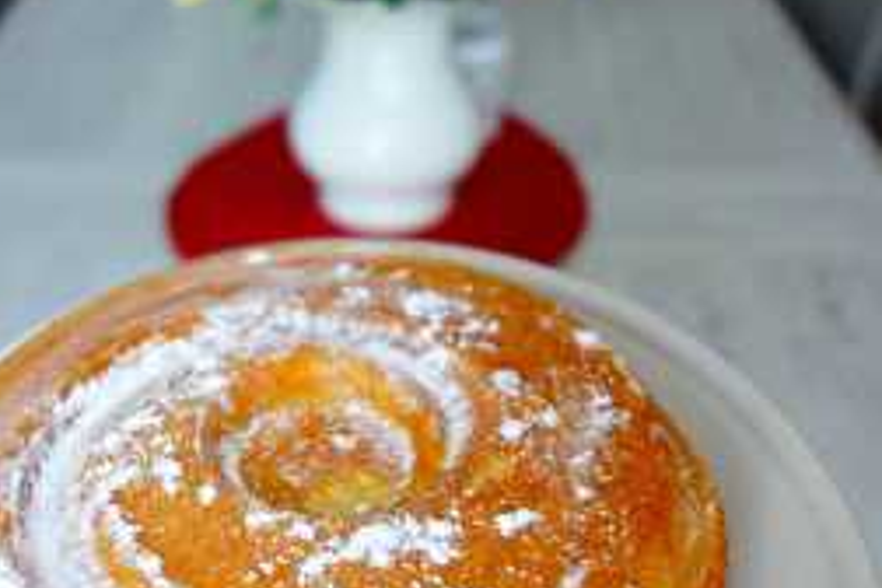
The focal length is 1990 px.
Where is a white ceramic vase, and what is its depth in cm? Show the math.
Position in the image: (386, 113)
Opposite edges: (383, 229), (386, 5)
Size in pixels = √((386 − 383)² + (229 − 5)²) = 224 px
Actual size ≈ 17.3 cm
Distance from the camera = focal length × actual size / size in pixels = 1990 × 17.3 / 224 = 153.7 cm
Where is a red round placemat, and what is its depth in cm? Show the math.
Position in the image: (288, 204)
Opposite edges: (169, 197), (586, 197)
Size in pixels = 586 − 169 = 417 px
Actual size ≈ 33.9 cm
Distance from the camera = focal length × actual size / size in pixels = 1990 × 33.9 / 417 = 161.8 cm
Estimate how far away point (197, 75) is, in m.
1.87
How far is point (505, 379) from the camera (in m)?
1.03
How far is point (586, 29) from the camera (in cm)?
195.8
